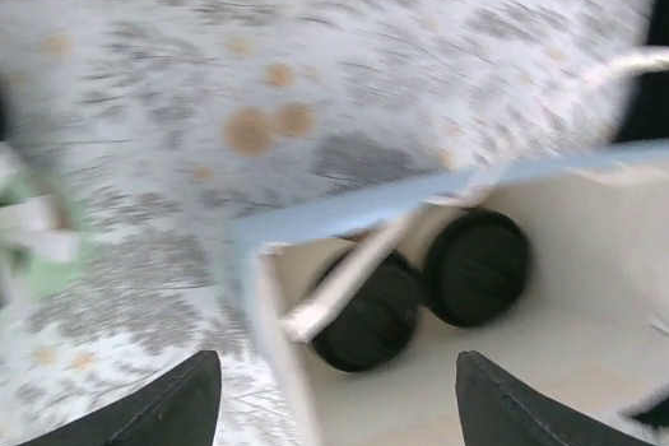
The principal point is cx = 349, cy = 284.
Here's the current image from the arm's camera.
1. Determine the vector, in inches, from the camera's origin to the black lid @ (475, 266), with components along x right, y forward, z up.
3.5, 15.1, 0.5
